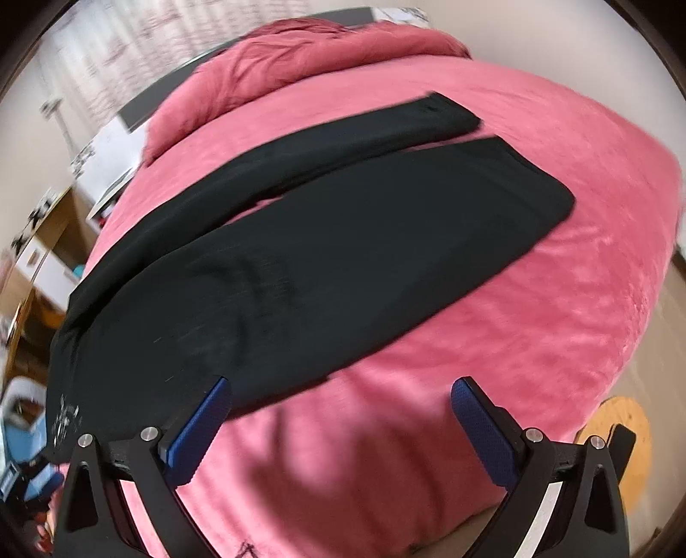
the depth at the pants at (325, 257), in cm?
Roughly 20.5 centimetres.
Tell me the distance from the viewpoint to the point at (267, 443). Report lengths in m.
Close to 0.154 metres.
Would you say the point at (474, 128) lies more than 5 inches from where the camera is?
Yes
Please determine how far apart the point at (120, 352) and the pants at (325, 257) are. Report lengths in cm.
Looks like 25.5 centimetres.
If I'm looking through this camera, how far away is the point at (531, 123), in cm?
That's 28.3 centimetres.
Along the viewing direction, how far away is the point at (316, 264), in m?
0.204 metres from the camera.
